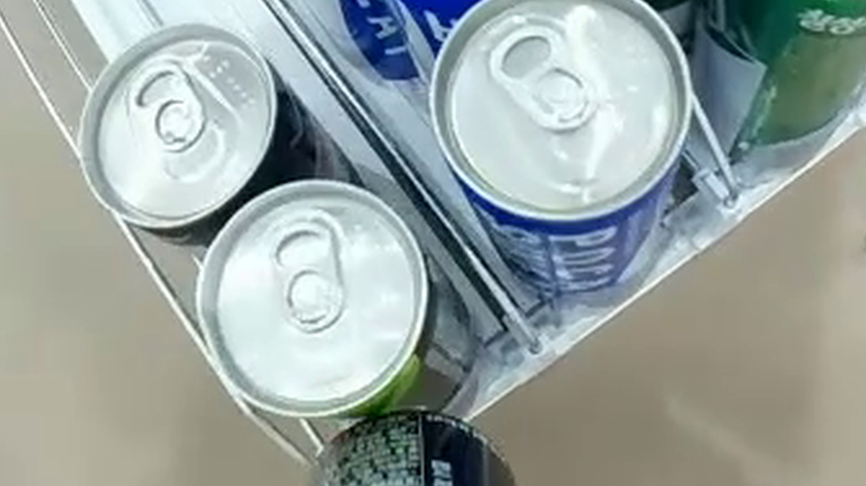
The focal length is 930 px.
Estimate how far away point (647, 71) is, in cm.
17.8
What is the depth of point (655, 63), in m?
0.177
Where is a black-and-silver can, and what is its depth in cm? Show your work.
Pixel: (327, 314)
Endpoints: (325, 182), (344, 414)
Size in the image = sqrt((344 - 325)^2 + (414 - 182)^2) = 233 px
True size ≈ 5.1 cm
Depth = focal length * true size / size in the image = 930 * 5.1 / 233 = 20.4 cm
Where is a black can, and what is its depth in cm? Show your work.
Pixel: (195, 127)
Endpoints: (120, 213), (282, 80)
Size in the image = sqrt((282 - 120)^2 + (213 - 80)^2) = 210 px
True size ≈ 5.0 cm
Depth = focal length * true size / size in the image = 930 * 5.0 / 210 = 22.1 cm
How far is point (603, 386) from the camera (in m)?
0.310
